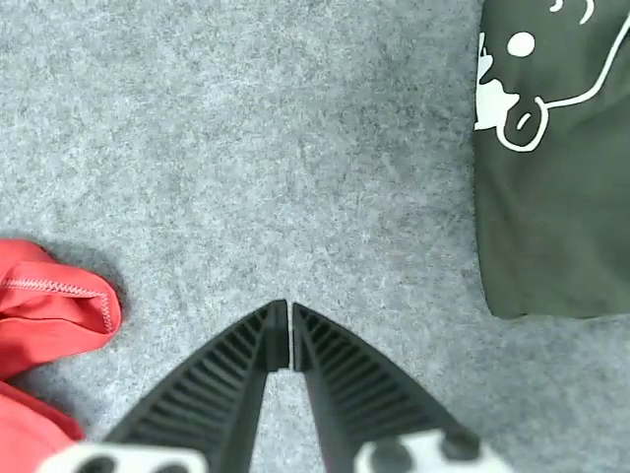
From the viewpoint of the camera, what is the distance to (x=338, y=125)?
0.238 m

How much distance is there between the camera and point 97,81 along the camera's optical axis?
248mm

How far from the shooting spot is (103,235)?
25.6cm

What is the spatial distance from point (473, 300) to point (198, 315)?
153 mm

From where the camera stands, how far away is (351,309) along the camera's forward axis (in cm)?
24.6

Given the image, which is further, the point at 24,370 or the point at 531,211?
the point at 24,370

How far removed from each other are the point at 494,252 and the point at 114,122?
0.714 ft

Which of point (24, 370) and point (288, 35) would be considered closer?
point (288, 35)

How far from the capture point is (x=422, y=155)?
235 mm

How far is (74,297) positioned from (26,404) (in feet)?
0.208

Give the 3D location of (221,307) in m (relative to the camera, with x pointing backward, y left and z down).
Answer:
(-0.253, 0.052, 0.040)

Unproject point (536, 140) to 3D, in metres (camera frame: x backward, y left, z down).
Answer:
(-0.223, -0.112, -0.048)

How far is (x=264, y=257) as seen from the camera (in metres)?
0.248

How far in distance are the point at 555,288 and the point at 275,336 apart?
6.72 inches

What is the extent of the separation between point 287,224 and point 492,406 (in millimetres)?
150

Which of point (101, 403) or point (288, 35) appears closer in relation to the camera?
point (288, 35)

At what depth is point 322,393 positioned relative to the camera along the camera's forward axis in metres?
0.096

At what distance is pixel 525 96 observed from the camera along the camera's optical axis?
222mm

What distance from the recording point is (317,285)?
0.246m

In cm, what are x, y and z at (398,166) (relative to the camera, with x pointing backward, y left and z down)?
(-23.7, -4.6, -3.8)

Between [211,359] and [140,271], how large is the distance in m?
0.169
